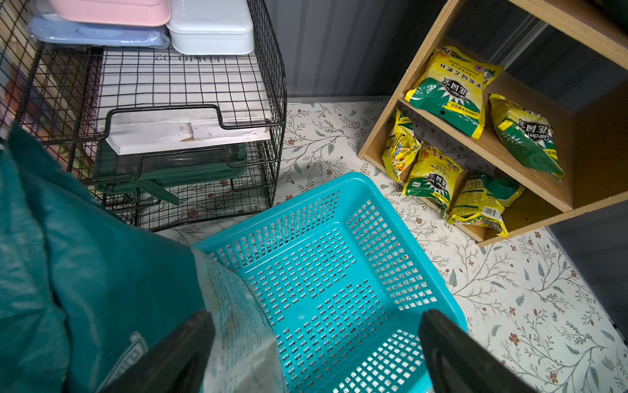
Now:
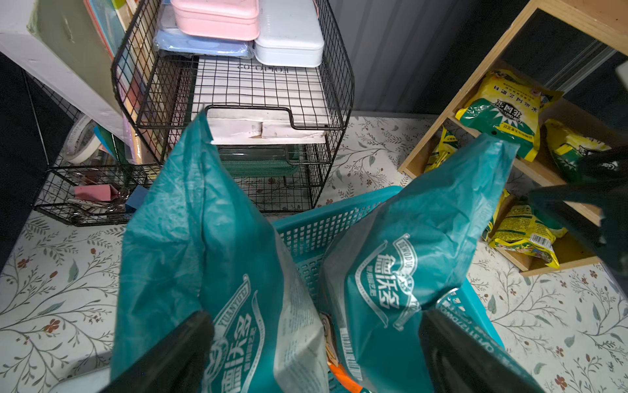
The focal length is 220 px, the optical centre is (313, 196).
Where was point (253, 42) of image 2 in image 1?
[165, 28]
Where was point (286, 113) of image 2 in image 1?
[214, 111]
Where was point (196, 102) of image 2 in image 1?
[101, 106]
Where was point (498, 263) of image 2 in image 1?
[457, 238]
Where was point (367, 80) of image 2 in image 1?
[318, 63]
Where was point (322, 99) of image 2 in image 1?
[257, 91]
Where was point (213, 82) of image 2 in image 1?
[118, 79]
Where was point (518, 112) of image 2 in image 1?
[464, 90]
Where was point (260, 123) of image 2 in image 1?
[188, 124]
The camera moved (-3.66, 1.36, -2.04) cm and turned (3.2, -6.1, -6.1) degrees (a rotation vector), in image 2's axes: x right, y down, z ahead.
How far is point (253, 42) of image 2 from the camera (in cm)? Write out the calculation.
In image 1: (165, 28)
Lens distortion: small, but non-square pixels can throw off triangulation
Estimated depth ≈ 27.3 cm
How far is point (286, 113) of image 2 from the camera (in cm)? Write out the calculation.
In image 1: (214, 111)
Lens distortion: small
With the camera's turn undone = (214, 111) rotated by (-3.2, 6.1, 6.1) degrees = (251, 120)
Disparity in x = 251 - 286 = -35 px
Pixels from centre = 251 - 313 = -62 px
Depth = (focal length * move right - pixels from centre * move ahead) / disparity = (220 * (-3.66) - (-62) * (-2.04)) / (-35) = (-805.2 - 126.48) / (-35) = -931.68 / (-35) = 26.6 cm
